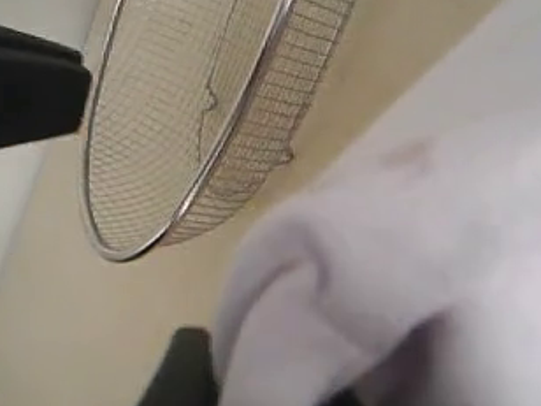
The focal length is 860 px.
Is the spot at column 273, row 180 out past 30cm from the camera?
Yes.
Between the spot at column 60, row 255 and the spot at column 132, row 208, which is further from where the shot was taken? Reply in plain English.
Of the spot at column 132, row 208 and the spot at column 60, row 255, the more distant from the viewpoint is the spot at column 60, row 255.
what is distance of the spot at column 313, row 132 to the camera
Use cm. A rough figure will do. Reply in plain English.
The distance between the lens and the spot at column 313, row 132 is 42cm.
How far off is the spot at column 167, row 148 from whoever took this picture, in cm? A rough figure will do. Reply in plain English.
The camera is separated from the spot at column 167, row 148 by 52cm.
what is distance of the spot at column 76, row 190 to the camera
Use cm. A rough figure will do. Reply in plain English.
The distance from the camera to the spot at column 76, row 190 is 71cm.
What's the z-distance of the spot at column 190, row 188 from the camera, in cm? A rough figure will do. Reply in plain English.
The spot at column 190, row 188 has a depth from the camera of 38cm.
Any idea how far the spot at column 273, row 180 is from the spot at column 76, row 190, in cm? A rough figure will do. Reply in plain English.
The direct distance between the spot at column 273, row 180 and the spot at column 76, row 190 works out to 31cm.
